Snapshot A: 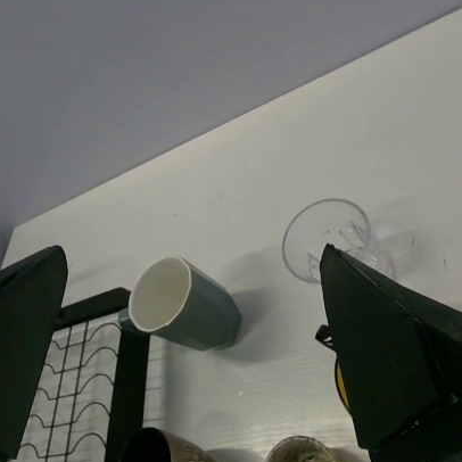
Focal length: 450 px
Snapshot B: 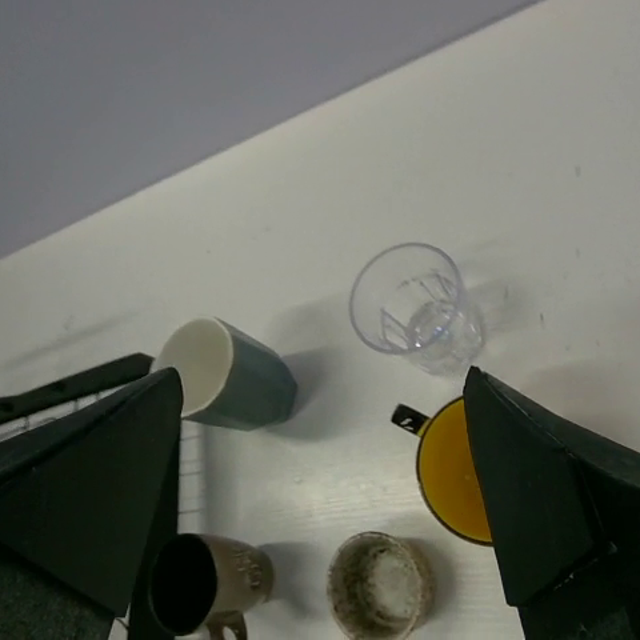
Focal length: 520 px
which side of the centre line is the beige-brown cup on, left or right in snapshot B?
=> left
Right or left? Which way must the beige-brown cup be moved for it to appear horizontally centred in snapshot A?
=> right
